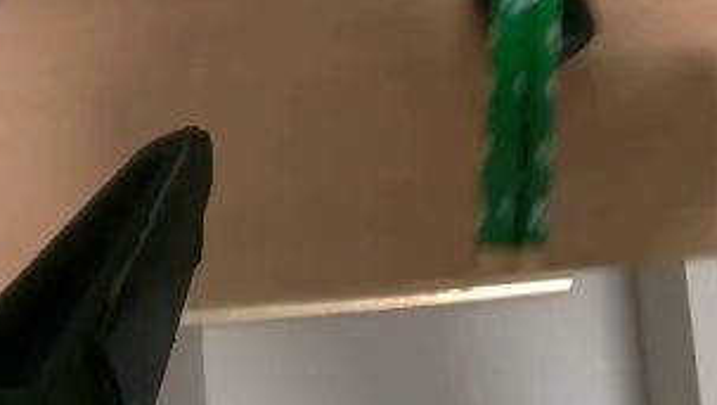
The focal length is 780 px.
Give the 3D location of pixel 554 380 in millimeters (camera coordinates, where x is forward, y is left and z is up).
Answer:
(533, -139, -124)

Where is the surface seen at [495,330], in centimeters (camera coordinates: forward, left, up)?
(54.2, -9.8, -9.0)

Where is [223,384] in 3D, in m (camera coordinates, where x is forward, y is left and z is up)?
(0.560, 0.092, -0.127)

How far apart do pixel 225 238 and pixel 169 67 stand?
4.0 cm

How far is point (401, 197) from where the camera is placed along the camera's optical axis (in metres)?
0.166

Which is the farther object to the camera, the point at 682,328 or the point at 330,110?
the point at 682,328

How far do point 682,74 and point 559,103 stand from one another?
0.093ft

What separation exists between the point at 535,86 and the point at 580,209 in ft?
0.107

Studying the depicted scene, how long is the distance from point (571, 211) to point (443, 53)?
0.146 ft

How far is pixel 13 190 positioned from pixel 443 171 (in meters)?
0.092

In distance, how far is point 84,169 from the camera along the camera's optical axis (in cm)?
17.4

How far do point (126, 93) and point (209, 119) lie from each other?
1.9 centimetres

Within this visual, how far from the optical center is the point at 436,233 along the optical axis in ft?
0.540

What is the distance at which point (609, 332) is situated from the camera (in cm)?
53.0

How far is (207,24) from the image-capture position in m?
0.174

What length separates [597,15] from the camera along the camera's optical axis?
16.6 cm

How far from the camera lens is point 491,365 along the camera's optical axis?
0.540 metres

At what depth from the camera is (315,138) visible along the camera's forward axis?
169 mm

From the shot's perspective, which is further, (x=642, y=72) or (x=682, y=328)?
(x=682, y=328)

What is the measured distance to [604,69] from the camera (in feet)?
0.539
